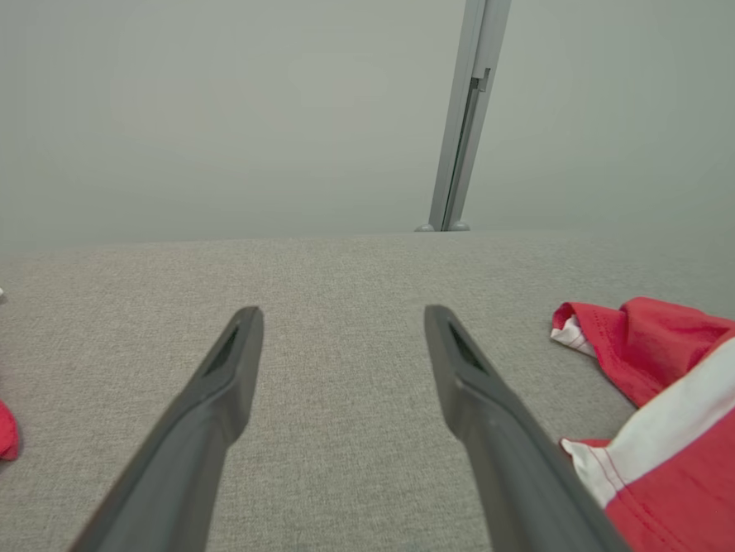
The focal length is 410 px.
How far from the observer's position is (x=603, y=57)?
0.668 m

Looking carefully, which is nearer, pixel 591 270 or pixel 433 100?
pixel 591 270

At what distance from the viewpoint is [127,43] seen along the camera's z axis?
529 mm

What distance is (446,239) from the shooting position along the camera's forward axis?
17.30 inches

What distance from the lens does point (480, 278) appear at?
0.359 m

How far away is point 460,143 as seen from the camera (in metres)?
0.707

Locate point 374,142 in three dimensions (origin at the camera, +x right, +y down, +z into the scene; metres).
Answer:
(0.013, -0.216, 0.667)

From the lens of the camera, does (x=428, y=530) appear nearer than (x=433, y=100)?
Yes

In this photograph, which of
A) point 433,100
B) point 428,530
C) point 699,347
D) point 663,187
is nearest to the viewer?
point 428,530

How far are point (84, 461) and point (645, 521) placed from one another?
262 millimetres

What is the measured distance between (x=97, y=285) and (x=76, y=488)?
0.191m

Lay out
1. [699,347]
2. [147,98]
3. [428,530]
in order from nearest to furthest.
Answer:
[428,530]
[699,347]
[147,98]

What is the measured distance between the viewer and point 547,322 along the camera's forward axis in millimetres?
307

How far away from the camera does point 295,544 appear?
16.7 cm

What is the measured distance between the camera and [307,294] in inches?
12.59

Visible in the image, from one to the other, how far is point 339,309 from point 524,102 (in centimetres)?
57.1

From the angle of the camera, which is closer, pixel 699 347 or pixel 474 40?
pixel 699 347

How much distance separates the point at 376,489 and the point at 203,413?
14.5 cm

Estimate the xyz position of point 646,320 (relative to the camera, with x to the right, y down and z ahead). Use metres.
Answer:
(0.178, 0.029, 0.258)

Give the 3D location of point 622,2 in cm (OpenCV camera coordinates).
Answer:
(39.4, -42.4, 62.7)

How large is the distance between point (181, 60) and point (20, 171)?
300 mm

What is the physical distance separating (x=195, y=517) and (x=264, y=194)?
0.653 metres

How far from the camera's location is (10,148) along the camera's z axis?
56.0cm
